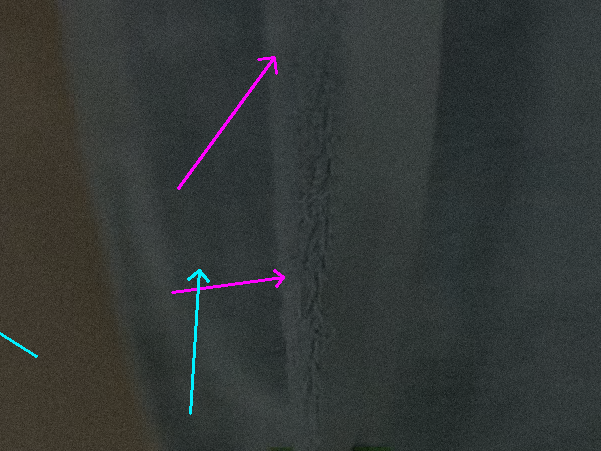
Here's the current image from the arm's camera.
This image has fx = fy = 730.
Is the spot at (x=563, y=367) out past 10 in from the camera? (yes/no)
no
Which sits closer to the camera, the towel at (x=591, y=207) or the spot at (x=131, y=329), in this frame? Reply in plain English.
Measured from the camera, the closer of the towel at (x=591, y=207) and the spot at (x=131, y=329) is the towel at (x=591, y=207).
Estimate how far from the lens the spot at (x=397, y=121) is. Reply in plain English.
The spot at (x=397, y=121) sits 5.3 in from the camera.
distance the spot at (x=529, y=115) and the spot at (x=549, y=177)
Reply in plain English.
Measured point to point, the spot at (x=529, y=115) and the spot at (x=549, y=177) are 0.6 in apart.
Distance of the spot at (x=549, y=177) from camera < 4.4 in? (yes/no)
no
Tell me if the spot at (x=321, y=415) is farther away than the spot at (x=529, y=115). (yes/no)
no
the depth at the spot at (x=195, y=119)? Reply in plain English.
The camera depth at the spot at (x=195, y=119) is 7.2 in.
